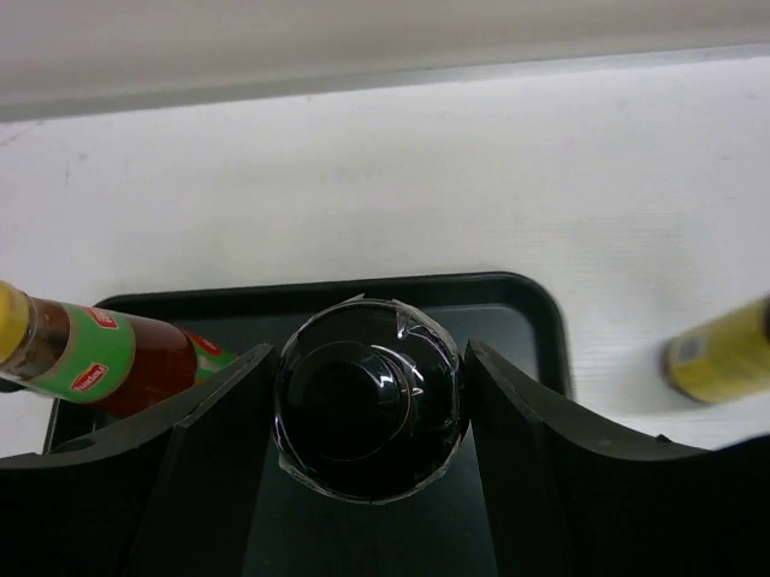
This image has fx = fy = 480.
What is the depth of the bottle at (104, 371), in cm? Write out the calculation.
True span ≈ 4.3 cm
Opposite edges: (95, 408), (119, 313)
Span in pixels = √((119 − 95)² + (408 − 313)²) = 98 px
Depth = focal length × true span / span in pixels = 480 × 4.3 / 98 = 21.1 cm
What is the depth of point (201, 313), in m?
0.345
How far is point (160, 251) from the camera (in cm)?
37.7
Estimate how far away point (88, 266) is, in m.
0.384
